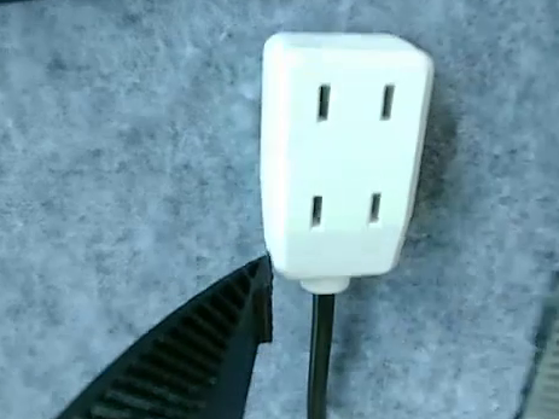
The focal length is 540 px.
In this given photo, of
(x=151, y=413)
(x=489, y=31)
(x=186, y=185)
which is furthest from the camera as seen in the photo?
(x=186, y=185)

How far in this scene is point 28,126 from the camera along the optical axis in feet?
0.424

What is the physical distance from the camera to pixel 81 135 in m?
0.129

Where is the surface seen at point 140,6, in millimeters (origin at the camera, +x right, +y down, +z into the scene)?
(-29, -42, 115)

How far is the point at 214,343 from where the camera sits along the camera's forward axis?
0.104 meters

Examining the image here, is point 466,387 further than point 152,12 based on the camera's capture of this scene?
Yes

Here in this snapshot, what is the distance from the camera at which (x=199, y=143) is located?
0.127m

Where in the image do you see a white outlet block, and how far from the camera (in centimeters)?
(342, 156), 10.4 centimeters

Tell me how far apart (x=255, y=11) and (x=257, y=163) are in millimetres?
34

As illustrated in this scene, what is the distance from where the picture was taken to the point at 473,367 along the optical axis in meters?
0.147

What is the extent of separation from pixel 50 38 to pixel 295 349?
98mm

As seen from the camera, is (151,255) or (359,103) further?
(151,255)

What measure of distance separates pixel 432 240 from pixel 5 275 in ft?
0.366

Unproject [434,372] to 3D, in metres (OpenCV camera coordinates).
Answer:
(0.042, 0.045, 0.149)

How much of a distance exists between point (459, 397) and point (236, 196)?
85 millimetres

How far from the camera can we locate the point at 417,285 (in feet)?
0.452

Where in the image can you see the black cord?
(321, 380)

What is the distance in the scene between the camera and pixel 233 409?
0.349 ft

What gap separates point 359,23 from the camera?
11.2 cm
